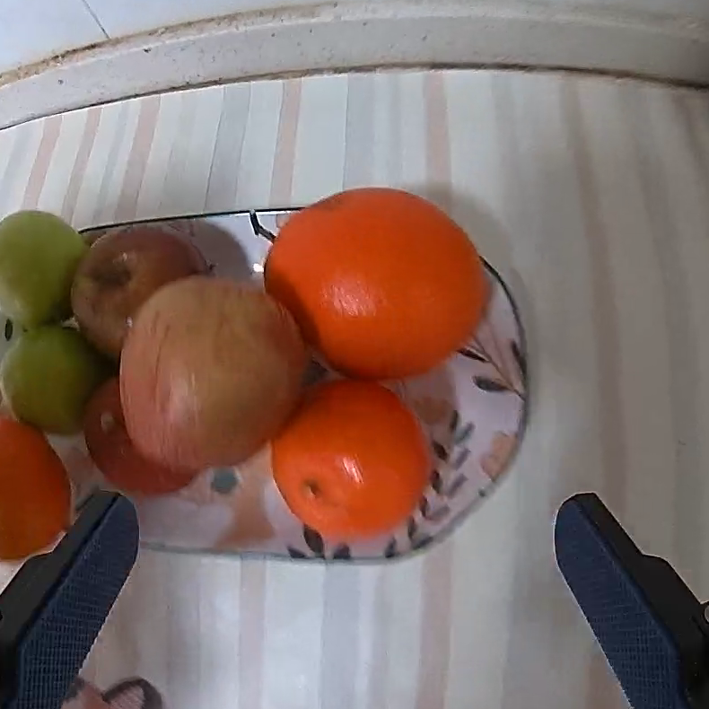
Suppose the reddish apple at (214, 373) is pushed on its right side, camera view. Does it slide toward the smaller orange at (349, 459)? no
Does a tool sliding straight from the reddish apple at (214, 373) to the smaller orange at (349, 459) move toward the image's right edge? yes
